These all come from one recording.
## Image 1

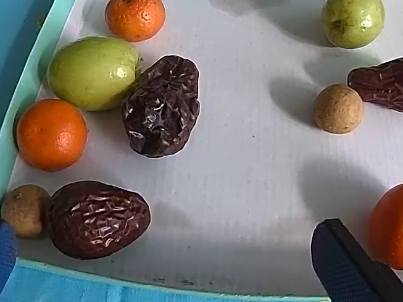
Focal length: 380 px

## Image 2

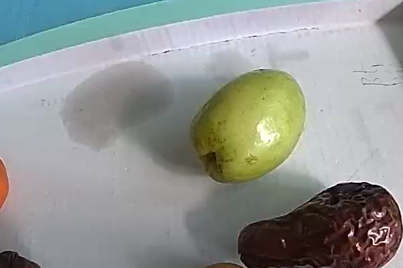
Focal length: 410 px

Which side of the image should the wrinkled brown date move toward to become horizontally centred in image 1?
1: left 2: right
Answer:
2
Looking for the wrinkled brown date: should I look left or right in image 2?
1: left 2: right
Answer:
2
